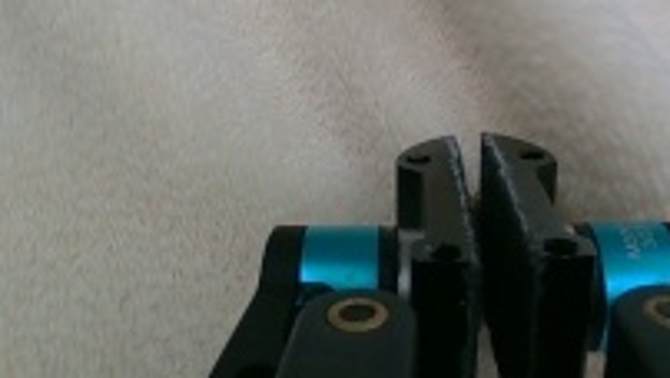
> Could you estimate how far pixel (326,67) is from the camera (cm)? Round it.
13 cm
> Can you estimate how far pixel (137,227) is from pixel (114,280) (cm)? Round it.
1 cm
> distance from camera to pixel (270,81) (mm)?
124 mm
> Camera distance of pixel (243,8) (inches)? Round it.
6 in
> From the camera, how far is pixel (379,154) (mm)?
115 mm
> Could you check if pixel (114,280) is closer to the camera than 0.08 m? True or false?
False
